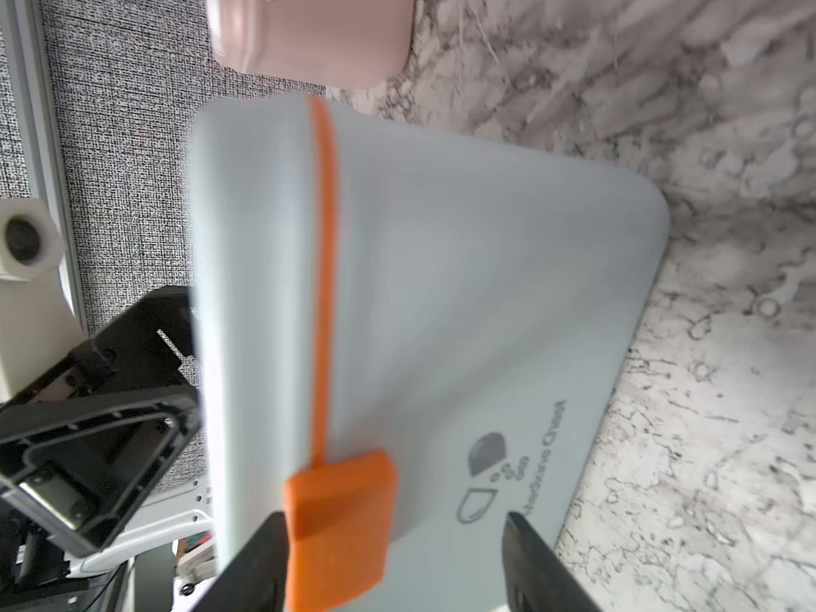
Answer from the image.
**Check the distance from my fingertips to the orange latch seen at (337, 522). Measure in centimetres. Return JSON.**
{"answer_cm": 1.6}

